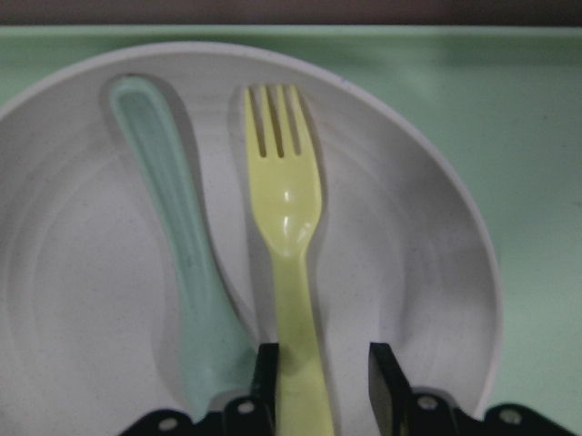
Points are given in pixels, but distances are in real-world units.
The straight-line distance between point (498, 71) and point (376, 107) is 2.2 inches.
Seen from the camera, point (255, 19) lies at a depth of 5.6 inches.
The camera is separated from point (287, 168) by 5.5 inches.
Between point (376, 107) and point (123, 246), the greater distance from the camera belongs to point (123, 246).
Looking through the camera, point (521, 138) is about 6.2 inches away.
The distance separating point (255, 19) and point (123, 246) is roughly 3.7 inches.
